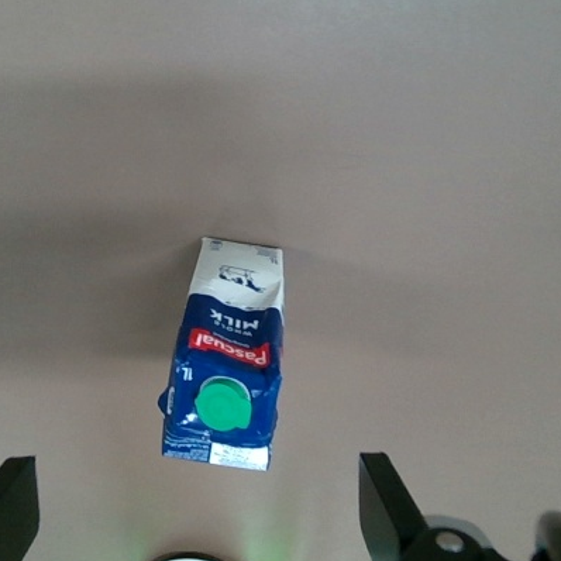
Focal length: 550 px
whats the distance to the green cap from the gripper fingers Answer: Distance from the claw tips to the green cap is estimated at 17.2 cm.
